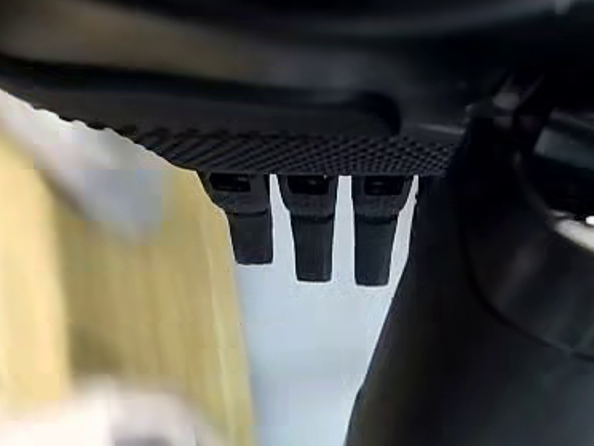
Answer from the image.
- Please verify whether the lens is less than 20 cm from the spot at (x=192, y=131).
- Yep.
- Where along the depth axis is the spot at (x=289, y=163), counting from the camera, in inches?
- ~3.5 in.
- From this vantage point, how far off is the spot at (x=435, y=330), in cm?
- ~5.2 cm.
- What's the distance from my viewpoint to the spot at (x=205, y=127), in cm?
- ~6.9 cm.
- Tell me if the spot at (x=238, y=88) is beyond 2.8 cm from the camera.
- Yep.
